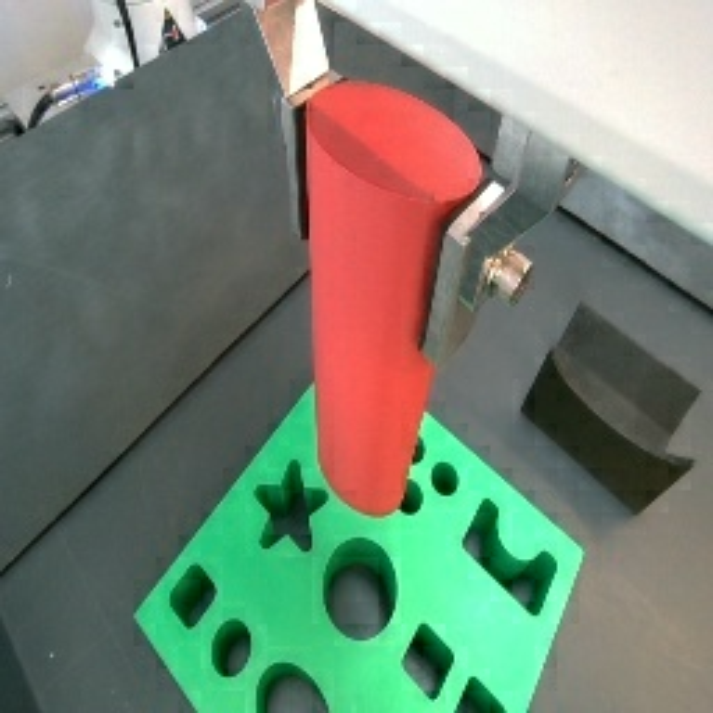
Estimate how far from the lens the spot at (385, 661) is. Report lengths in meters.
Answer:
0.287 meters.
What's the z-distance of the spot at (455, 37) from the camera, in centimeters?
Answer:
7.6 centimeters.
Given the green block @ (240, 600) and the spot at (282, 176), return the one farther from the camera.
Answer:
The spot at (282, 176).
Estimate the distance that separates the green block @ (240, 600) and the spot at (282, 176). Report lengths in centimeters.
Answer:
32.1 centimeters.
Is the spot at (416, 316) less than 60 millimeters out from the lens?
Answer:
No.
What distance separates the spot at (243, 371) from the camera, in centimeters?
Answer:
44.7 centimeters.
